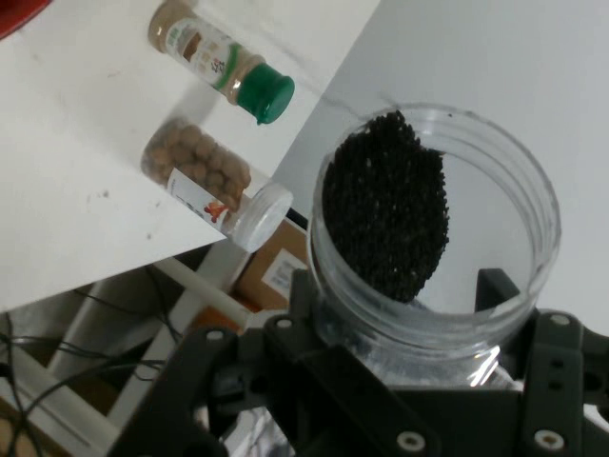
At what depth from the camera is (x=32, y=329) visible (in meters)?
1.52

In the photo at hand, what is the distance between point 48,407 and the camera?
804mm

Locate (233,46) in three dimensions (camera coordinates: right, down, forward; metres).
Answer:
(-0.048, -0.121, 0.384)

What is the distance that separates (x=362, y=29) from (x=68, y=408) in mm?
665

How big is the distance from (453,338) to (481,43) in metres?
0.83

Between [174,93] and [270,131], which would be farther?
[270,131]

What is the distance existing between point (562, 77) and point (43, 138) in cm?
74.4

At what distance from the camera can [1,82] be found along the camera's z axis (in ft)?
1.02

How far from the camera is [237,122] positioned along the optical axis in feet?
2.02

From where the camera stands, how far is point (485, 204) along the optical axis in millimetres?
185

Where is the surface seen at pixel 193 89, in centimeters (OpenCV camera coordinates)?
(-9.5, -11.9, 49.3)

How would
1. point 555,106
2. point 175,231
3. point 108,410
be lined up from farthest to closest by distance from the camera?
point 108,410, point 555,106, point 175,231

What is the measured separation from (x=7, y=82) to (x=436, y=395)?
295 millimetres

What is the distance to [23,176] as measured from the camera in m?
0.37

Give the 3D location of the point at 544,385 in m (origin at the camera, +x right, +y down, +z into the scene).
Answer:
(0.046, 0.030, 0.112)

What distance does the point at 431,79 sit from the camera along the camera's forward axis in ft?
3.01

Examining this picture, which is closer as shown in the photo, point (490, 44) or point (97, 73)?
point (97, 73)

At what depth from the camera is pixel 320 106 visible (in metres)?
1.02

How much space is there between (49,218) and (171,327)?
35.97 inches

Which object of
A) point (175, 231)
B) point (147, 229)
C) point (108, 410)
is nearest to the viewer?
point (147, 229)

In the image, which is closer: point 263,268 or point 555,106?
point 555,106

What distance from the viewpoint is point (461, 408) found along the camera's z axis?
11.2cm

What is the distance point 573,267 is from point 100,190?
78.0 cm
